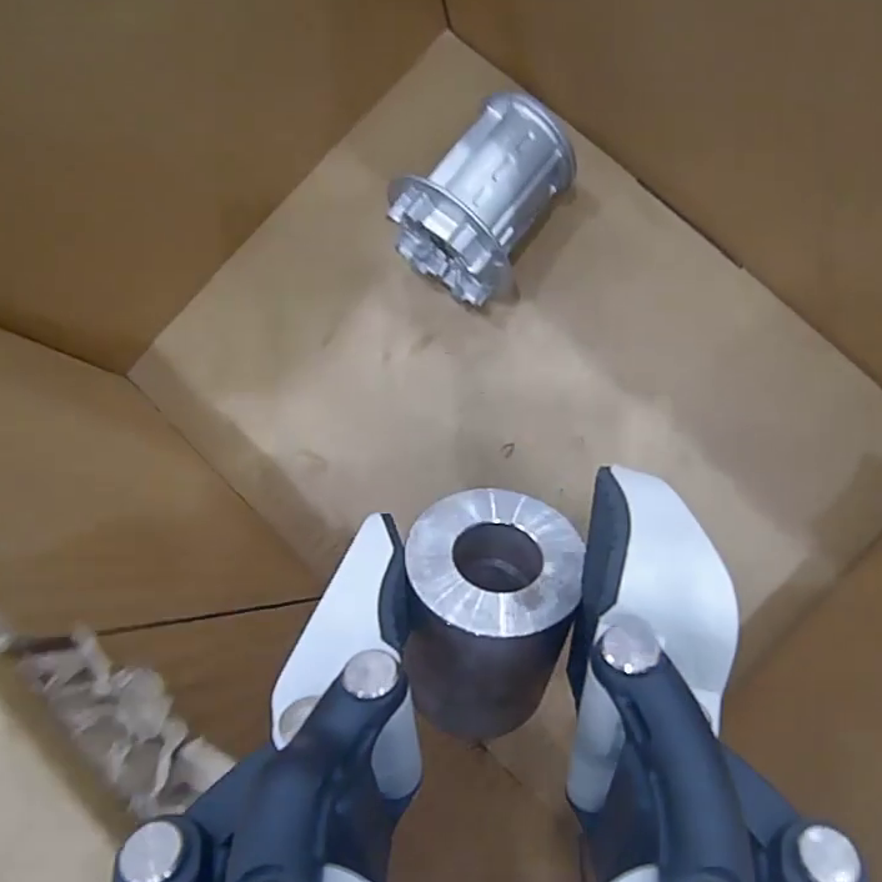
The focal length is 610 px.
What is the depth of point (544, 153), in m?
0.211
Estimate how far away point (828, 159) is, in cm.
18.3
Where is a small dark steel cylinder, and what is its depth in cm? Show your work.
Position in the image: (492, 562)
Edge pixels: (492, 737), (495, 489)
Size in pixels = √((495 - 492)² + (737 - 489)²) = 248 px
Actual size ≈ 5.2 cm
Distance = focal length · actual size / size in pixels = 610 · 5.2 / 248 = 12.8 cm
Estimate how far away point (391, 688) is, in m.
0.082
